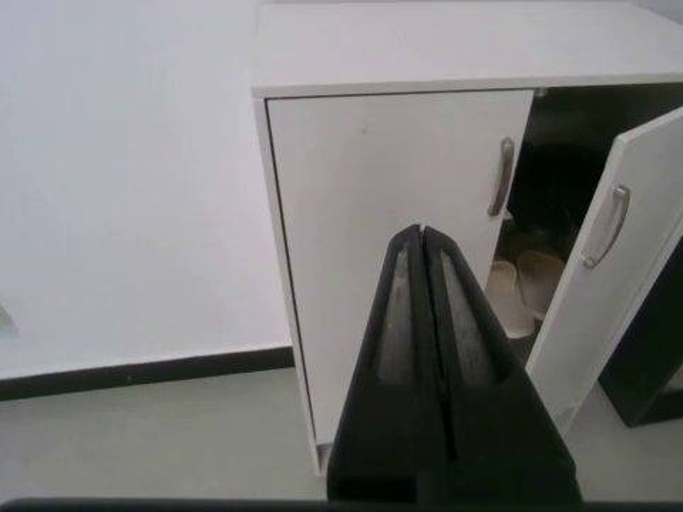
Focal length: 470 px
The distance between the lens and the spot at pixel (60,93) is 28.8 inches.
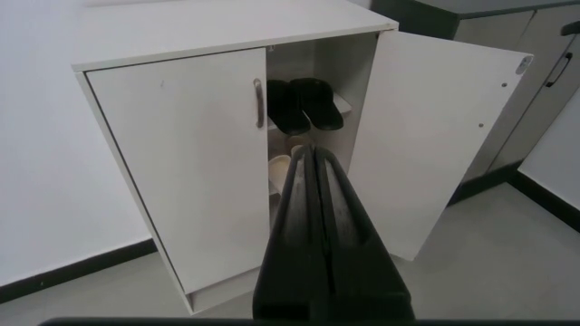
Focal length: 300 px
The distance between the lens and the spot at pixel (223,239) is 30.0 inches.
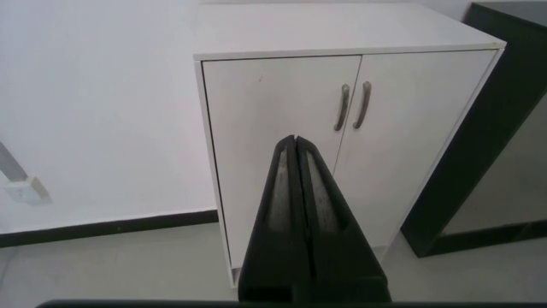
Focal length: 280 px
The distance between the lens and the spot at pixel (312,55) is 17.7 inches.
